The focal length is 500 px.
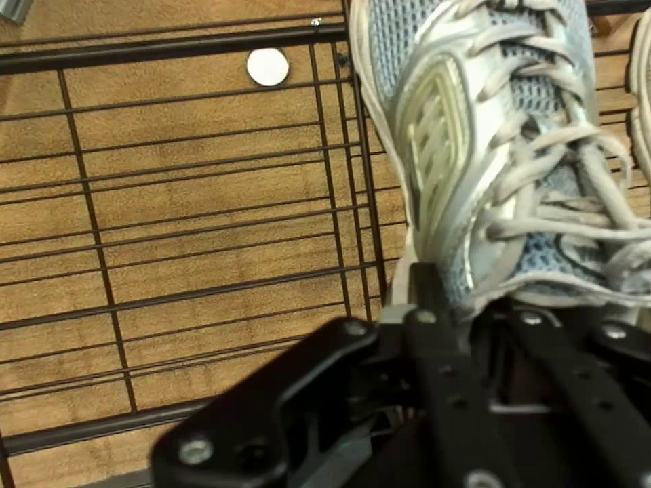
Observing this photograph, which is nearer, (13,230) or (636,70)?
(636,70)

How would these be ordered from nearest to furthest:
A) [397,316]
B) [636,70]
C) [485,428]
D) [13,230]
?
[485,428]
[397,316]
[636,70]
[13,230]

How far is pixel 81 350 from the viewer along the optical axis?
526 millimetres

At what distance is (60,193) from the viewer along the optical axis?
51.6 centimetres

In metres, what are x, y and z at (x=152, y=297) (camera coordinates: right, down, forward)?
(-0.180, 0.056, 0.531)

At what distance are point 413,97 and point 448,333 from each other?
96 mm

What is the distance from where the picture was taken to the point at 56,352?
0.522 meters

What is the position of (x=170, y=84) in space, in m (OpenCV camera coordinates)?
(-0.159, -0.165, 0.526)

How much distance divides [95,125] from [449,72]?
1.479 feet

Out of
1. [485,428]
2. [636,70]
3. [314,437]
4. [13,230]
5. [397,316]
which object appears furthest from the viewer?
[13,230]

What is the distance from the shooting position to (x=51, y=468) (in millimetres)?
540

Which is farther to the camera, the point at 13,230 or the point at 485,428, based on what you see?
the point at 13,230

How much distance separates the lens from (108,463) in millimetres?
548

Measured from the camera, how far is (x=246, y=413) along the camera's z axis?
9.3 cm

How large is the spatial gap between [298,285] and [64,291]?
23.7 centimetres

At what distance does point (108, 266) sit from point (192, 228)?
90 mm

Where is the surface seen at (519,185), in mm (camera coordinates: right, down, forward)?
(57, -17, 143)

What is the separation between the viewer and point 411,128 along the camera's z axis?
0.180 meters

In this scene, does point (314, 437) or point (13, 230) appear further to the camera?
point (13, 230)

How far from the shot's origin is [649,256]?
0.443 ft

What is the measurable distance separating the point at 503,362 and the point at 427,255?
52 millimetres

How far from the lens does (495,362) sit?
130mm

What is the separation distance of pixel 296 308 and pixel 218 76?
25.9cm
